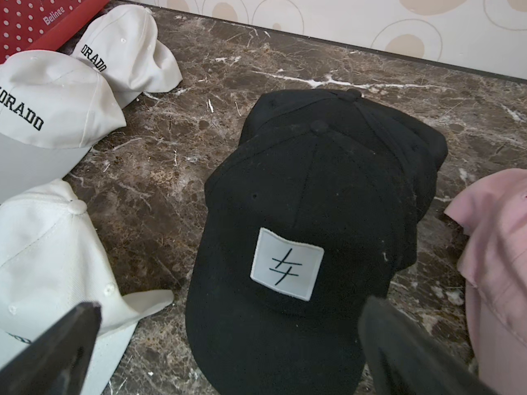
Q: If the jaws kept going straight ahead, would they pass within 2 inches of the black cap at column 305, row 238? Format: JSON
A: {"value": false}
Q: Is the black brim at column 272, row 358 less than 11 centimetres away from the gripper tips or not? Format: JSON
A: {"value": false}
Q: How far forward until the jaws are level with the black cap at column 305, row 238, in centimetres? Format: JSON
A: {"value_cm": 9.3}
